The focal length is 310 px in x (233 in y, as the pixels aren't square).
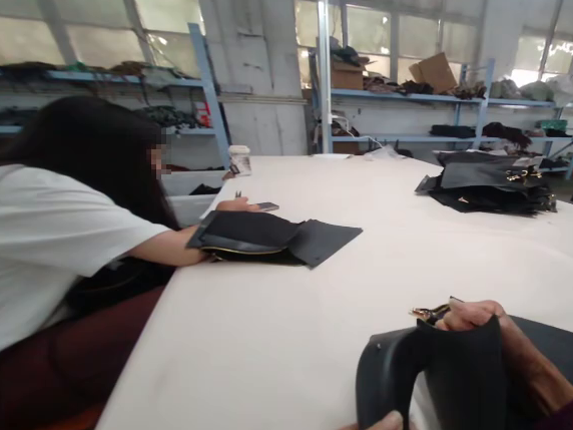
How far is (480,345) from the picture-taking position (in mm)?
256

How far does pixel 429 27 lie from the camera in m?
3.362

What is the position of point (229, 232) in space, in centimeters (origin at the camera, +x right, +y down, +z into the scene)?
(-11.4, 5.2, 77.8)

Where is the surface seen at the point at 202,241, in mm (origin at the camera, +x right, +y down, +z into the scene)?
(-158, 74, 740)

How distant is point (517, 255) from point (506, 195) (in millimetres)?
490

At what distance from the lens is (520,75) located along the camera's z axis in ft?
11.160

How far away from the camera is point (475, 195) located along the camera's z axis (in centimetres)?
97.5

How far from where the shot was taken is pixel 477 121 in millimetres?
3246

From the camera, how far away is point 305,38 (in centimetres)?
357.3

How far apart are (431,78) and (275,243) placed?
3.415 meters

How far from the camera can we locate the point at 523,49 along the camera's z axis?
3469 millimetres

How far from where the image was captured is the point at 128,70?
142.23 inches

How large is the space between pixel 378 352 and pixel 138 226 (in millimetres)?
575

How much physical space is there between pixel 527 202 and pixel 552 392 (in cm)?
81.3

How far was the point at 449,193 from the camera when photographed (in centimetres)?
106.7

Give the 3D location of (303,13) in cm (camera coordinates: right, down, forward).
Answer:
(20.1, -273.0, 343.3)

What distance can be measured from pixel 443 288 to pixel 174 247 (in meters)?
0.526

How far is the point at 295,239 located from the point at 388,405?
19.85 inches
